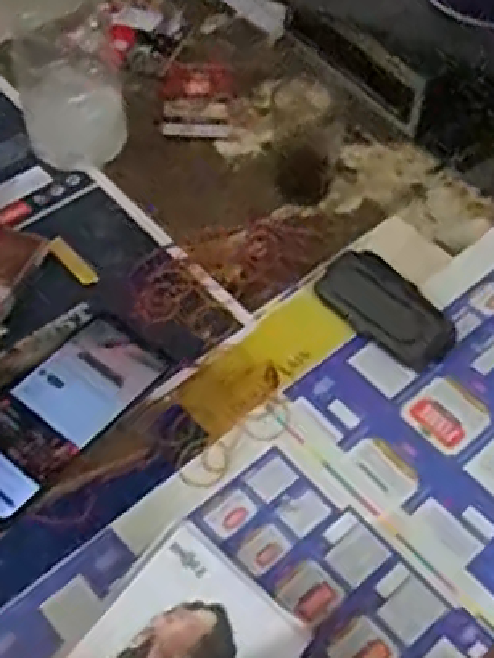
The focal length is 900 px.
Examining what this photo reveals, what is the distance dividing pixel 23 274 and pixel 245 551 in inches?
11.34

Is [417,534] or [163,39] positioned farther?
[163,39]

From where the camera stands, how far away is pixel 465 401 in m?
0.671

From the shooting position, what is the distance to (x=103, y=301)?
71.5cm

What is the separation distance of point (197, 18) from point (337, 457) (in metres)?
0.518

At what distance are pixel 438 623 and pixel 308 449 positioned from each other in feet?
0.486

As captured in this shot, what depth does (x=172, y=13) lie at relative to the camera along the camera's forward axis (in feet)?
3.074

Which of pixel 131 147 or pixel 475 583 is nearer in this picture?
pixel 475 583

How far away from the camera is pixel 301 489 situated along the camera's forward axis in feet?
2.074

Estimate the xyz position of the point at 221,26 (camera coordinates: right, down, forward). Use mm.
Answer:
(-27, -316, 928)

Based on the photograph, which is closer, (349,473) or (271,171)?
(349,473)

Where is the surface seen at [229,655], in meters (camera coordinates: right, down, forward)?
(-0.010, 0.184, 0.516)

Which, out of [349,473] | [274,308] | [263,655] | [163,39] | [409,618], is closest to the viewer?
[263,655]

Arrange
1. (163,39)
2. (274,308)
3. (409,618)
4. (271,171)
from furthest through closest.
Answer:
(163,39) → (271,171) → (274,308) → (409,618)

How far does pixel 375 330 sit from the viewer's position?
0.706 m

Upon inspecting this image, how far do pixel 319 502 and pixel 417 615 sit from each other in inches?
3.86

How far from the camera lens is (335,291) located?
72.8 centimetres

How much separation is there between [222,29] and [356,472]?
0.511 m

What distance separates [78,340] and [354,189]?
297 millimetres

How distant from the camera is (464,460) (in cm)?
64.5

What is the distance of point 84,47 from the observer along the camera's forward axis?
87.2 cm

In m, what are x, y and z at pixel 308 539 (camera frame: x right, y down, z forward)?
(0.042, 0.142, 0.613)

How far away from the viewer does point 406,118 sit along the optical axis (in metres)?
1.750
